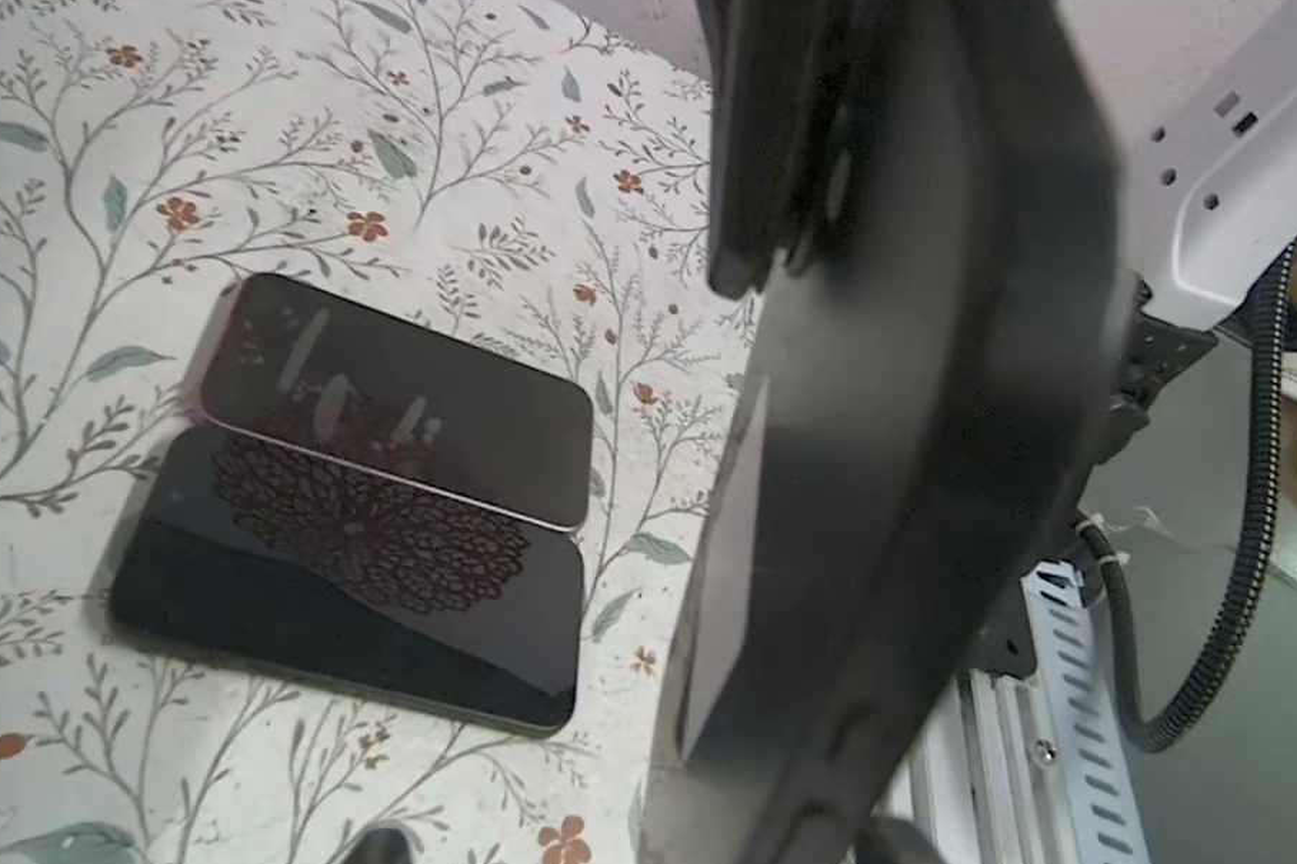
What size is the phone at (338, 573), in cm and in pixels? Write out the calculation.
True span ≈ 14.5 cm
Edge pixels: (136, 527), (580, 629)
Span in the image = √((580 − 136)² + (629 − 527)²) = 456 px
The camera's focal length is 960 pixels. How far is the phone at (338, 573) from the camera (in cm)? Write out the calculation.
Distance = focal length × true span / span in the image = 960 × 14.5 / 456 = 30.5 cm
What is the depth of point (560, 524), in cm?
36.5
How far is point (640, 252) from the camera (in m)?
0.502
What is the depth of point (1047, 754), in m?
0.399
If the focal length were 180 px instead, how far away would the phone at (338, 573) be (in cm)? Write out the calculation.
Distance = focal length × true span / span in the image = 180 × 14.5 / 456 = 5.7 cm
